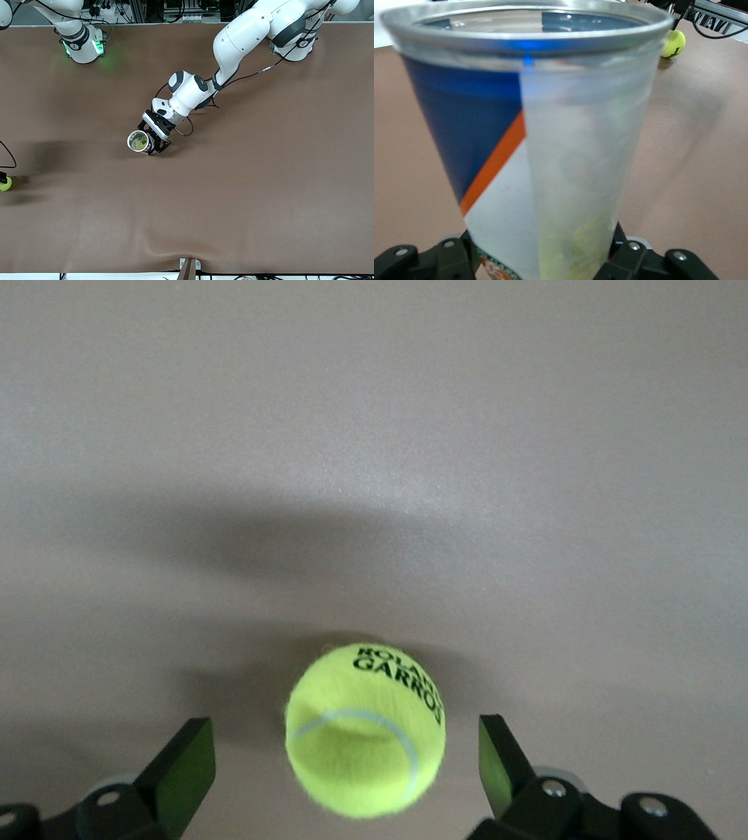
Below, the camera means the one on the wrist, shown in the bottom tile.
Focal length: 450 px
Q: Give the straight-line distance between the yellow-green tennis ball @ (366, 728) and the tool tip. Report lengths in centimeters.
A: 0.7
